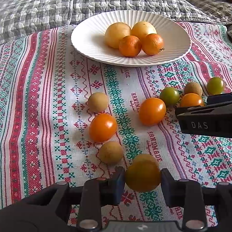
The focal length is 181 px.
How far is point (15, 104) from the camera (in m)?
0.221
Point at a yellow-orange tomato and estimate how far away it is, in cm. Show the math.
Location: (143, 175)
Endpoints: (142, 160), (142, 192)
Size in pixels = 192 - 160 = 32 px
Real size ≈ 2.7 cm
Distance = focal length × real size / size in pixels = 181 × 2.7 / 32 = 15.3 cm
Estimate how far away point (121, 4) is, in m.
0.360
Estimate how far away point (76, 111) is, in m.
0.228
